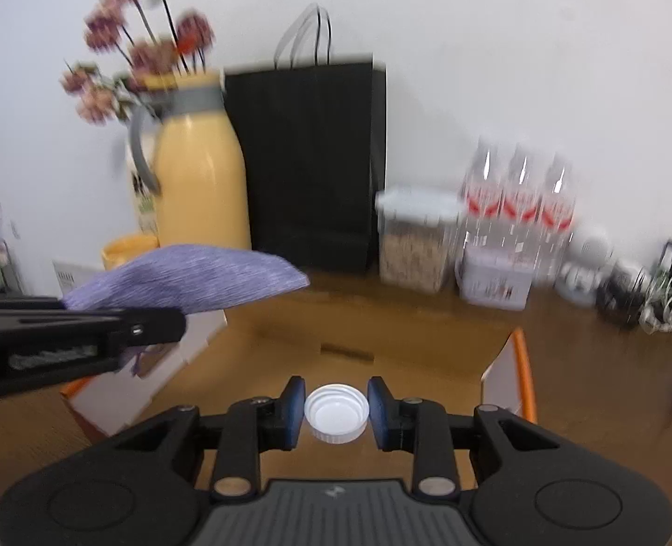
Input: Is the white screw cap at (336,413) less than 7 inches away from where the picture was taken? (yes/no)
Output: Yes
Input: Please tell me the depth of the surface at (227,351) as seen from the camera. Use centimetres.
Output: Roughly 36.0 centimetres.
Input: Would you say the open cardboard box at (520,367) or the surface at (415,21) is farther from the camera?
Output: the surface at (415,21)
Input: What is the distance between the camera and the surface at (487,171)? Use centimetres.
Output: 49.3 centimetres or so.
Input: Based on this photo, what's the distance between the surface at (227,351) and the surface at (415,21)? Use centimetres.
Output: Roughly 55.8 centimetres.
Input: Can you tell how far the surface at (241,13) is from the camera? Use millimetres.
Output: That's 506 millimetres.
